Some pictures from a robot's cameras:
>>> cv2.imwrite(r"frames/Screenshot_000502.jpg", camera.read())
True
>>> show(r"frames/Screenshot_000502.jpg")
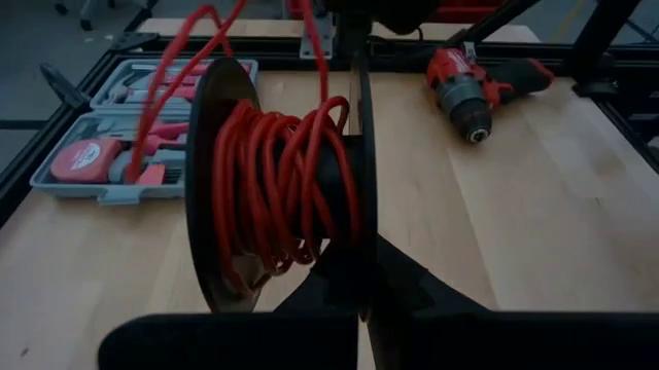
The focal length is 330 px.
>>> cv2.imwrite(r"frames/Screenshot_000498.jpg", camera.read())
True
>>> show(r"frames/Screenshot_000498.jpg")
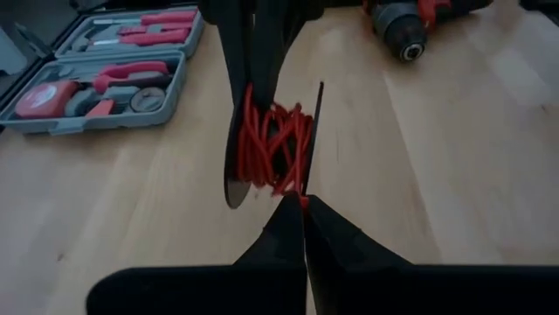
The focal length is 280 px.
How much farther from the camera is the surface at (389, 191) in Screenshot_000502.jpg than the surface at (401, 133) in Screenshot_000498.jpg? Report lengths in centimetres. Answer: 7.8 cm
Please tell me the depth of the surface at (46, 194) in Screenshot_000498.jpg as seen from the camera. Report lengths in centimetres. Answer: about 28.4 cm
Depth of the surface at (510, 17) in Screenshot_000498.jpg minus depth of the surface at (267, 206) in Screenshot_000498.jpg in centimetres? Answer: about 15.0 cm
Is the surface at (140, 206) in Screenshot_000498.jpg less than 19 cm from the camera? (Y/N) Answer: N
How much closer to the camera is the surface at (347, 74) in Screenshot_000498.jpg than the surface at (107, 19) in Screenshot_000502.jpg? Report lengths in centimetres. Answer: 201.9 cm
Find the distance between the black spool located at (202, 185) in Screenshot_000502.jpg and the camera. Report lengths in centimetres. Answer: about 9.2 cm
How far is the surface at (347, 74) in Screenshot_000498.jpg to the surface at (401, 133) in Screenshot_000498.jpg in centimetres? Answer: about 11.1 cm
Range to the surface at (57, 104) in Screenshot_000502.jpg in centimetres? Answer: about 172.3 cm
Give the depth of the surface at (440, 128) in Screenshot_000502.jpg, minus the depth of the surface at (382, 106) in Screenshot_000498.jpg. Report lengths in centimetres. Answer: 12.6 cm
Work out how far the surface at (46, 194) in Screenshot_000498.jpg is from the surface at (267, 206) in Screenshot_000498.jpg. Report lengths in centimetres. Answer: about 22.8 cm
